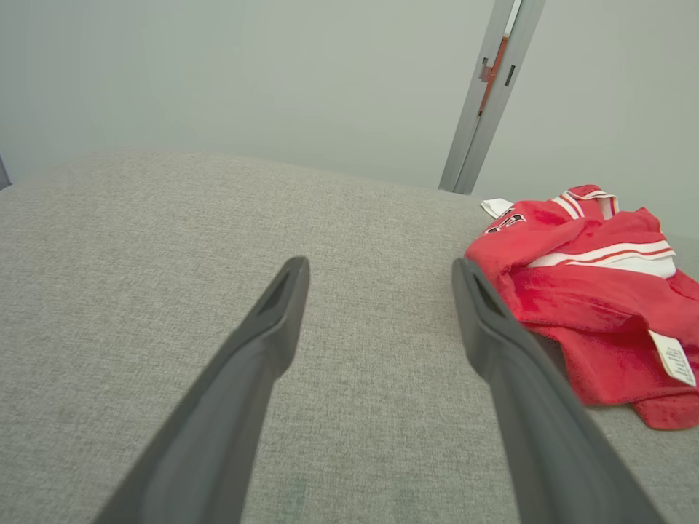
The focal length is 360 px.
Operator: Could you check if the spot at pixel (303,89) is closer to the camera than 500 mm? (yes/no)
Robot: No
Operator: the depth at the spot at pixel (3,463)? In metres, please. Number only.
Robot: 0.151
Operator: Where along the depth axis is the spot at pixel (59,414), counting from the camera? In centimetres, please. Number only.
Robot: 16.9
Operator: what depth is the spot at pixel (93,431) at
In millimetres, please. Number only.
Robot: 165
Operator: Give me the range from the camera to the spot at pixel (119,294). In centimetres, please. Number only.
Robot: 22.7
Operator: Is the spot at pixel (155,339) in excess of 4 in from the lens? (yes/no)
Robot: Yes
